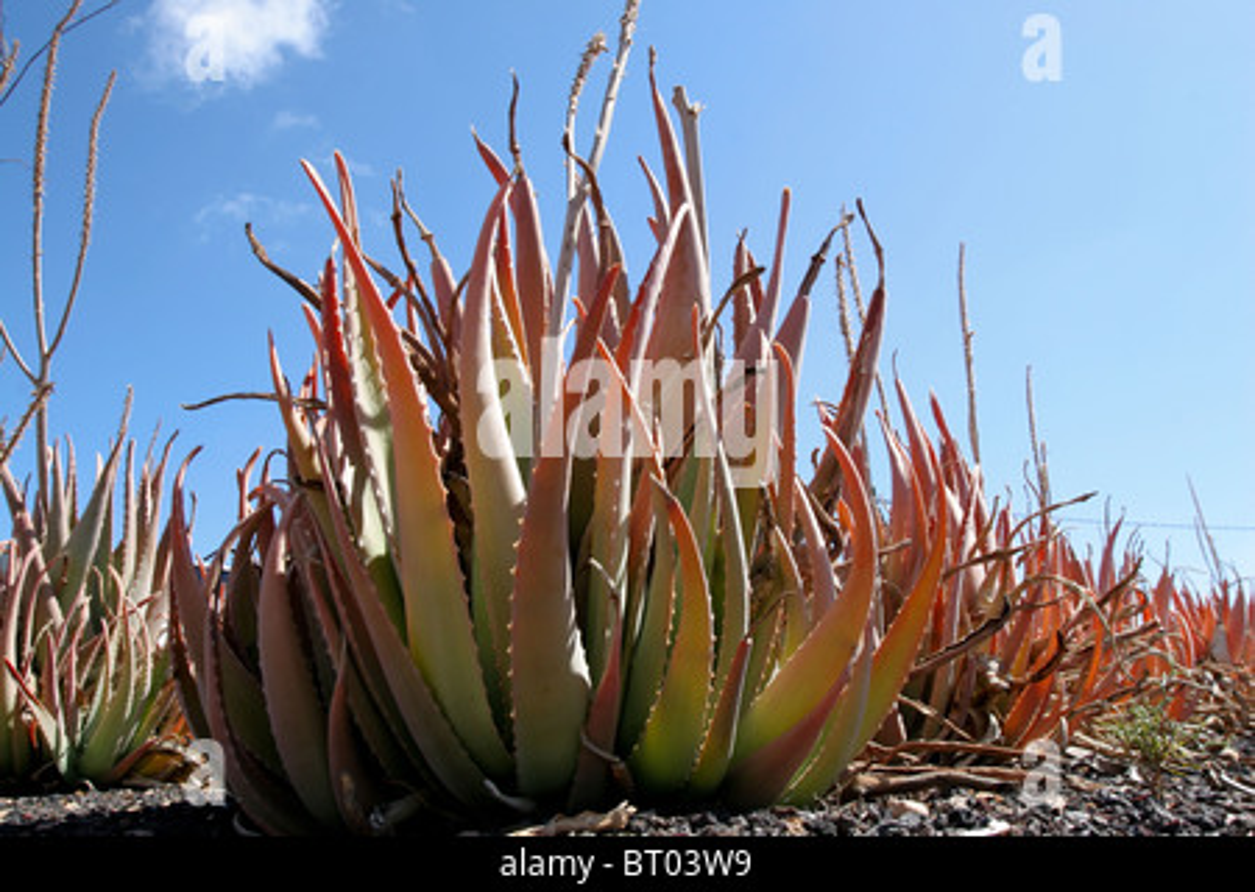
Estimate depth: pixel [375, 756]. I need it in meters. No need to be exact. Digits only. 1.3
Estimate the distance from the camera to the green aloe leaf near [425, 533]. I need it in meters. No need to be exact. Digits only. 1.2
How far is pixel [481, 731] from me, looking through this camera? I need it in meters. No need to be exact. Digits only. 1.2
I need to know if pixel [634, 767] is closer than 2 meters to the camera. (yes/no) Yes.
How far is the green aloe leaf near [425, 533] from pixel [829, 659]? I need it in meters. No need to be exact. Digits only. 0.4
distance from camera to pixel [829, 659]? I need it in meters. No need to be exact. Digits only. 1.2
